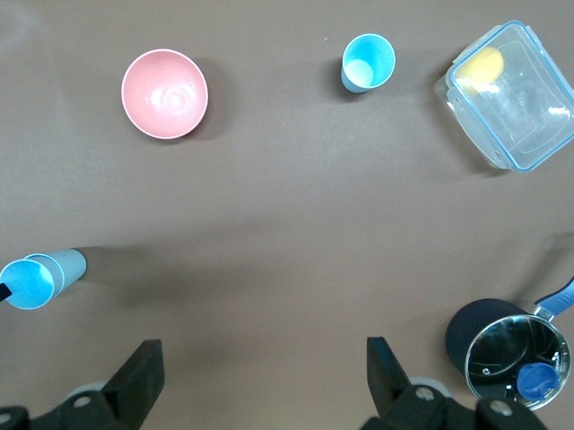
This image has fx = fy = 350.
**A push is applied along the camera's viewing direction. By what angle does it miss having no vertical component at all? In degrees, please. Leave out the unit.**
82

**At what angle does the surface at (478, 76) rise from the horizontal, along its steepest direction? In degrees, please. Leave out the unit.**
8

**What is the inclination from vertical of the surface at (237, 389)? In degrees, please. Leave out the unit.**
90

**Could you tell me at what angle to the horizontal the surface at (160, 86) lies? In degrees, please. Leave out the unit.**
23

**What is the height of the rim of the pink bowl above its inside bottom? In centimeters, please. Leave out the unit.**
4

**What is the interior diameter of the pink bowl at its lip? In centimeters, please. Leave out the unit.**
12

